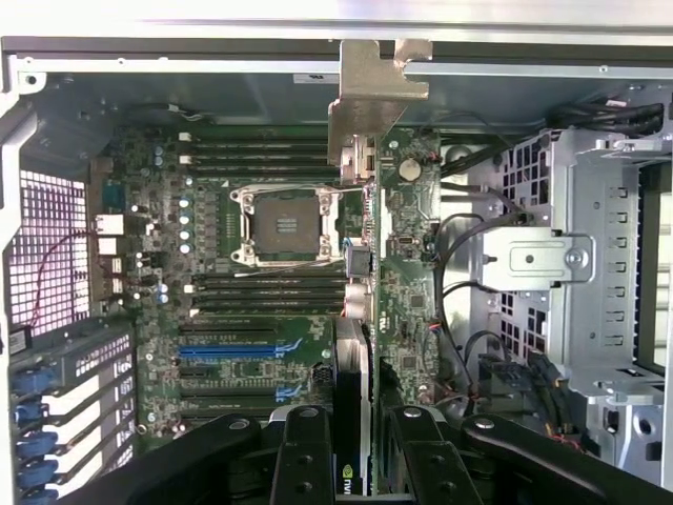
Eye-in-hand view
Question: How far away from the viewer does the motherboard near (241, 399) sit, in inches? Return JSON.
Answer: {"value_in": 15.3}

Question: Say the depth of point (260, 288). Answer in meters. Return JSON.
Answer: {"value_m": 0.383}

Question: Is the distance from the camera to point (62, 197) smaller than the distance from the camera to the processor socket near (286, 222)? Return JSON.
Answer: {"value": true}

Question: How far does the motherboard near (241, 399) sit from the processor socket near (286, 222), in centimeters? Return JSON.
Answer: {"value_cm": 17.2}

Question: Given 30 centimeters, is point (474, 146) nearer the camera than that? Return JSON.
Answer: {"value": false}

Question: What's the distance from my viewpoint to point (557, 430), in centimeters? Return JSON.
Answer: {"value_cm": 31.5}

